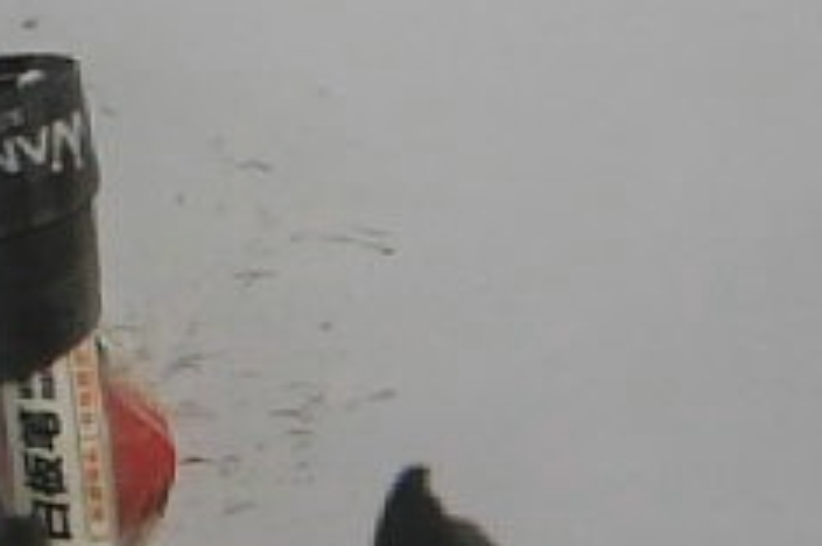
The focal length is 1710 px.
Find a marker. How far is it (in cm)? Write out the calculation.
Pixel: (19, 103)
Edges: (4, 493), (115, 477)
Size in the image = √((115 − 4)² + (493 − 477)²) = 112 px
True size ≈ 1.7 cm
Distance from the camera = focal length × true size ÷ size in the image = 1710 × 1.7 ÷ 112 = 26.0 cm
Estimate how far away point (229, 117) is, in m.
0.276
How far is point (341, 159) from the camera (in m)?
0.279
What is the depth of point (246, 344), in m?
0.284
